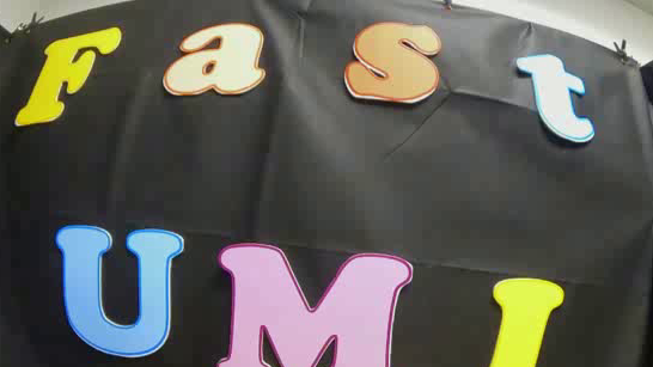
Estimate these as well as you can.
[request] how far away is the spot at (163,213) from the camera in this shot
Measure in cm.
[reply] I'd say 82.4 cm.
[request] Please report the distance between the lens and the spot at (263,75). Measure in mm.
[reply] Roughly 885 mm from the viewpoint.
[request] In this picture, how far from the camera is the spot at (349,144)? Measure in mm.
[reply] I'd say 824 mm.
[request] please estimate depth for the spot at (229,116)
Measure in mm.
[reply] 865 mm.
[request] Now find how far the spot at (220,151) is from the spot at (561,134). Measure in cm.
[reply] 80.8 cm or so.
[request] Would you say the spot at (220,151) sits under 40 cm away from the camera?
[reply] nope
